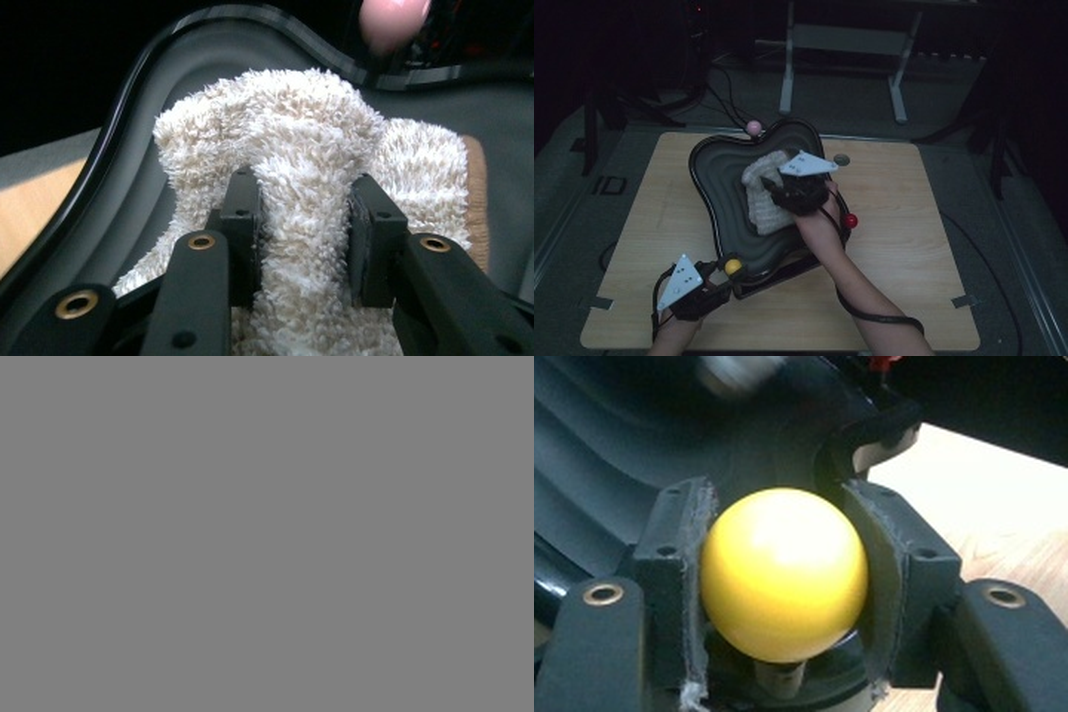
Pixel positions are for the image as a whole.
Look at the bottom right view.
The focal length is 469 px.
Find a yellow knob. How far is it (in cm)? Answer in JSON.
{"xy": [784, 573], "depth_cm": 8.3}
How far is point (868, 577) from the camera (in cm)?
9.0
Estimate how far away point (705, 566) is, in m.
0.090
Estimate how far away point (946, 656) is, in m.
0.075
